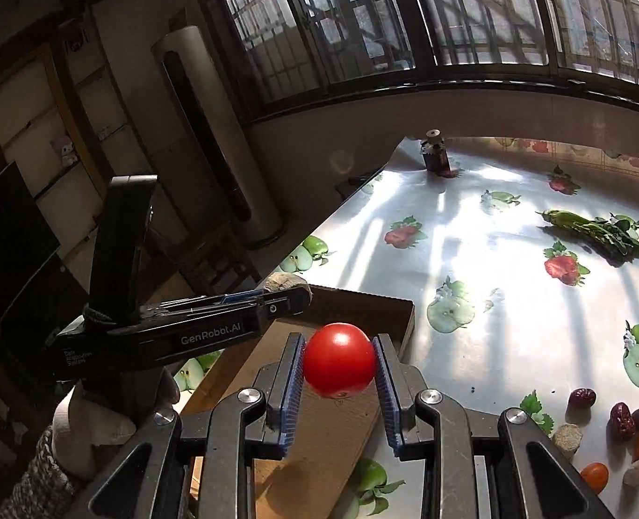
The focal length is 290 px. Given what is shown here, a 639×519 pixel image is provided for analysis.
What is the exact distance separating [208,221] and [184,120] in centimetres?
72.4

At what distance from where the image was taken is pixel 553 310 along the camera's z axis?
0.25m

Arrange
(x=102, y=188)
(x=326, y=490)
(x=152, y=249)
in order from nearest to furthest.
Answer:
(x=326, y=490) → (x=102, y=188) → (x=152, y=249)

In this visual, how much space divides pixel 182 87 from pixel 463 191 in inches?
68.56

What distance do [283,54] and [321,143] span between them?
0.68m

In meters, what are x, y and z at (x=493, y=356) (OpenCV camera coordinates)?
(0.182, 0.101, 0.249)

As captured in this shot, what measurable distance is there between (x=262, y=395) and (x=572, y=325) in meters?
0.34

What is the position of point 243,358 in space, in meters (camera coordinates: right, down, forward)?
(-0.104, 0.132, 0.361)

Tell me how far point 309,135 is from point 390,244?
138.3cm

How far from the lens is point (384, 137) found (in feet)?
4.39

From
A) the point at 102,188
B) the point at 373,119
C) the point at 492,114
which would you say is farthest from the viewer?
the point at 102,188

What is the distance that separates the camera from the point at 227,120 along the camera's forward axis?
1673 millimetres

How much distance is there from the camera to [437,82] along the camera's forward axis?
1014 millimetres

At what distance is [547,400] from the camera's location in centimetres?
18.5

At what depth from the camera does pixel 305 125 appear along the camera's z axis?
1583 millimetres

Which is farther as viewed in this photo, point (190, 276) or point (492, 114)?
point (190, 276)

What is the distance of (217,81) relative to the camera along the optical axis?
153.2 centimetres

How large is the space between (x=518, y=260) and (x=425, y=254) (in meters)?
0.14

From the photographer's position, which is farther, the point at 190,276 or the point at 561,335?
the point at 190,276

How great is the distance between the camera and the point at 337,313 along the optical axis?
360 mm

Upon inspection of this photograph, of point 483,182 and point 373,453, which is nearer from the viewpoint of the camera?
point 373,453

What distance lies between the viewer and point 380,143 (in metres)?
1.38

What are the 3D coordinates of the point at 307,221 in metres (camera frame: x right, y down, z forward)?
(-0.094, -0.287, 2.179)
